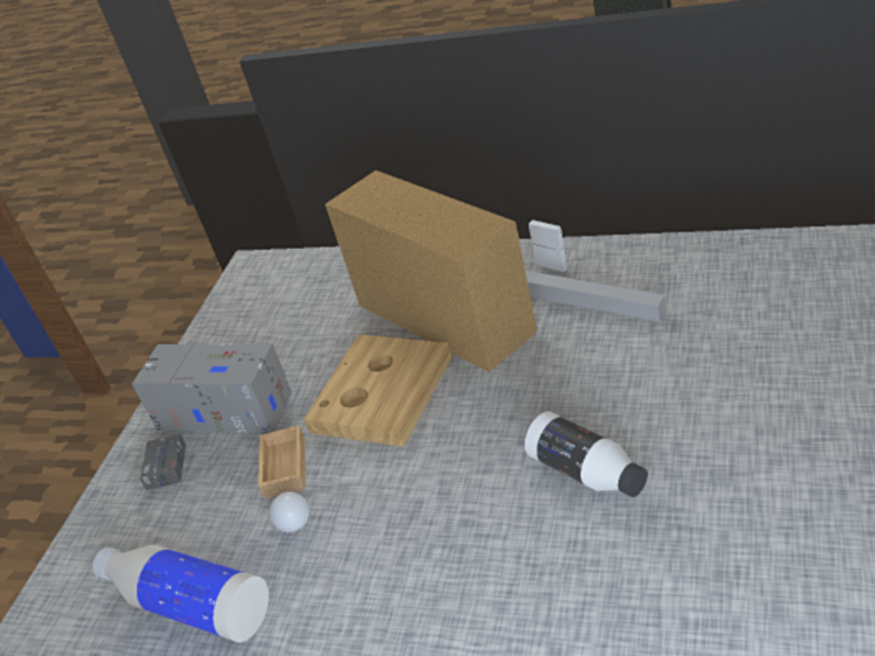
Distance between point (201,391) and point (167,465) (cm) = 8.9
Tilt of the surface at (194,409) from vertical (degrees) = 0
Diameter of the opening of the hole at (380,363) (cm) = 3.0
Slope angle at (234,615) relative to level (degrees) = 89
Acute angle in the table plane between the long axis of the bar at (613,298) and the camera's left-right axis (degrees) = 31
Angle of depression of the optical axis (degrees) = 38
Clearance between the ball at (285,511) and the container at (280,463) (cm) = 2.7
